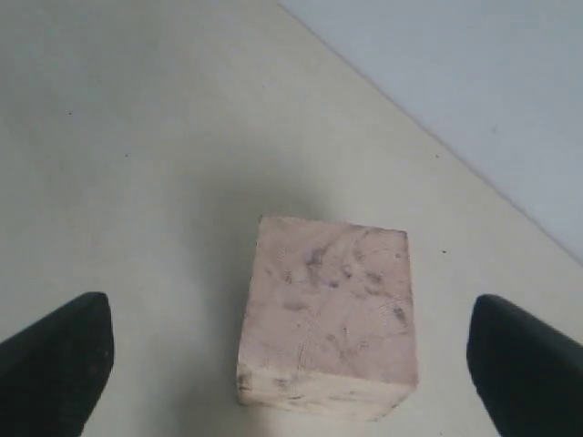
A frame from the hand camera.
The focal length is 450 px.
the speckled largest cube near (328,301) sideways correction: 19 mm to the right
the speckled largest cube near (328,301) range from camera: 206 mm
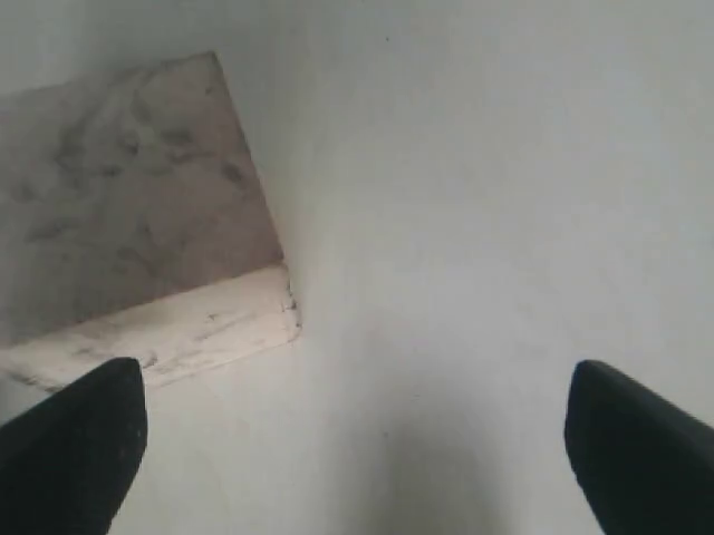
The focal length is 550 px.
the largest cube near (123,213) sideways correction: 60 mm to the left
the largest cube near (123,213) range from camera: 145 mm
